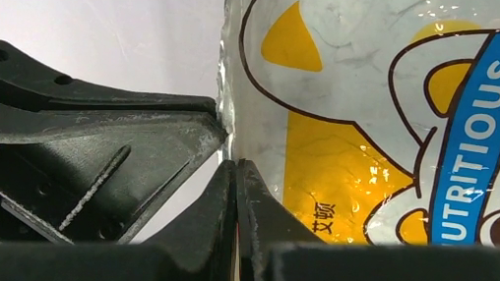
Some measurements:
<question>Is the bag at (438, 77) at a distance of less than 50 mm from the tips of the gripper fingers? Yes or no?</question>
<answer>No.</answer>
